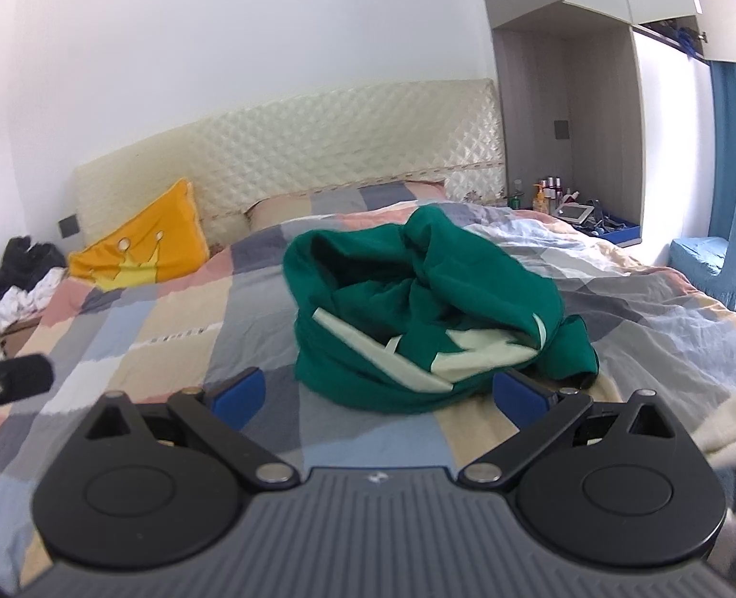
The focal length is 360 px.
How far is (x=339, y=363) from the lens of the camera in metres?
0.417

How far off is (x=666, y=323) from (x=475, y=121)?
3.525ft

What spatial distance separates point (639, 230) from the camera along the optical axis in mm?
1056

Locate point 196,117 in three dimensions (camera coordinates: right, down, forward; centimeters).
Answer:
(-65.7, -67.7, 110.2)

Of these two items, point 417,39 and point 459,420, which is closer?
point 459,420

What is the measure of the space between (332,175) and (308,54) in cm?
49.4

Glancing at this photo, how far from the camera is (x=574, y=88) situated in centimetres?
115.3

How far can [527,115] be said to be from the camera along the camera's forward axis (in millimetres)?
1235

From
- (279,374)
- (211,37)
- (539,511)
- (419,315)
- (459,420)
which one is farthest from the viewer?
(211,37)

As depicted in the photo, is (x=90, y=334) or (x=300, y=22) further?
(x=300, y=22)

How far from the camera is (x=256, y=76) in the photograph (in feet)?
3.560

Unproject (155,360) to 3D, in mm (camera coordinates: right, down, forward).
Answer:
(-413, 122, 595)

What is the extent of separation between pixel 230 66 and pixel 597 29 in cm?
141.6

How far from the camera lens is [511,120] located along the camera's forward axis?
4.044 feet

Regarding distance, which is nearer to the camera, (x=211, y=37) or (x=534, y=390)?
(x=534, y=390)

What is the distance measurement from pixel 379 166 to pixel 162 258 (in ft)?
2.660

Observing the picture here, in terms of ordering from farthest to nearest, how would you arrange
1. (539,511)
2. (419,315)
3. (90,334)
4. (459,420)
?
1. (90,334)
2. (419,315)
3. (459,420)
4. (539,511)

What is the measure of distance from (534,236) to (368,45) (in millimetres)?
939

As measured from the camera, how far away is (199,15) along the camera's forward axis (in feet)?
3.057

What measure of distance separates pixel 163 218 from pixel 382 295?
942 mm

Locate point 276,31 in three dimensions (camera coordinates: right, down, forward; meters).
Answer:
(-0.358, -0.998, 1.024)

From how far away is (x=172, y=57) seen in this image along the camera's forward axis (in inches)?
38.85

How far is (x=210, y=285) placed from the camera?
0.861 metres
